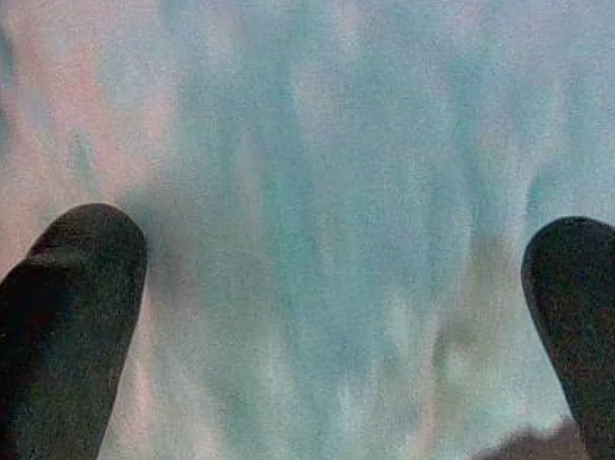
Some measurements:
Please estimate how far pixel (121, 190) lies from pixel (581, 237). In centimetres, please. Tell me briefly.
Best guess: 8.1 centimeters.
Report the depth value at pixel (265, 241). In centimetres, please. Tell me briefly.
Pixel (265, 241) sits about 11.1 centimeters away.
What distance separates pixel (555, 351) from the camera (centimetres)? Tell me briefly.
Its depth is about 9.9 centimeters.
What is the Euclidean distance between pixel (555, 351) and pixel (228, 159) (centimetres)? Tell me briefly.
approx 6.4 centimeters
Estimate, in the real 3D scene, the distance from pixel (265, 241) to pixel (3, 307). In centimetres, please. Tell me briefly.
Close to 5.0 centimeters.
depth from camera for pixel (3, 307)
In centimetres, please. Tell me briefly.
Close to 7.0 centimeters.
Quick one: pixel (24, 387) nearer the lens than pixel (581, 237)?
yes
